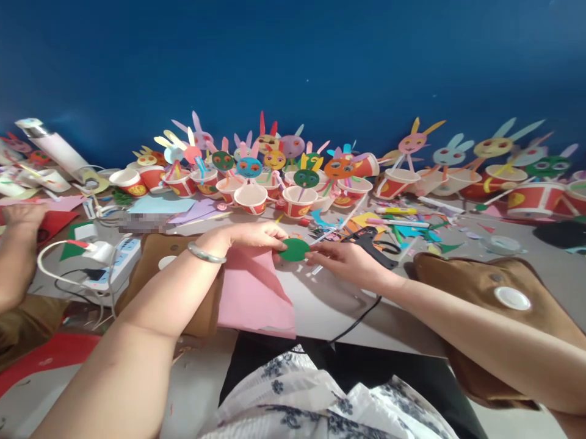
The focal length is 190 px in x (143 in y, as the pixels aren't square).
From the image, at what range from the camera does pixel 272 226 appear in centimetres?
33.1

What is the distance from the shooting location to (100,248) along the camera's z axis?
0.27 metres

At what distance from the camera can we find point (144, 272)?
0.28 metres

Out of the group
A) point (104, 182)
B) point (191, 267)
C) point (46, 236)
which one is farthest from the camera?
point (104, 182)

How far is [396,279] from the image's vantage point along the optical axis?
282 mm

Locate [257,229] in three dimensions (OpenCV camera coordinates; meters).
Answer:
(-0.057, 0.022, 0.307)

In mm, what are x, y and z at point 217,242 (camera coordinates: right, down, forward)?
(-114, 47, 278)

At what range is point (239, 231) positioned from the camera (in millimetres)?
294

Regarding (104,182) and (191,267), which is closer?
(191,267)

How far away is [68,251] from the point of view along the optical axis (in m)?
0.34

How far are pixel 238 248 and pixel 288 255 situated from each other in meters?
0.10

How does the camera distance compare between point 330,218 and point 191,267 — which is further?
point 330,218

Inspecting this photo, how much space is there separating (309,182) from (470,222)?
40.3 centimetres

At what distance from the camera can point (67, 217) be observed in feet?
1.28

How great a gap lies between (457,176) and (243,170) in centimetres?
51.7

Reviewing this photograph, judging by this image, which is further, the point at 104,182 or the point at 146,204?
the point at 104,182

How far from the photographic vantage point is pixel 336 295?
0.36 metres

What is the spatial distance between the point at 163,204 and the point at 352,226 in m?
0.48

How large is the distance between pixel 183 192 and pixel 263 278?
0.36 meters

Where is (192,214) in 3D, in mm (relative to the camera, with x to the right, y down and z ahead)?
(-246, -16, 442)

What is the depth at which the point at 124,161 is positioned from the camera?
57.6cm

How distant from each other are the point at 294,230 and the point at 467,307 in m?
0.28

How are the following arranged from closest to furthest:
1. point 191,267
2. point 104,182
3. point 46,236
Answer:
point 191,267 → point 46,236 → point 104,182
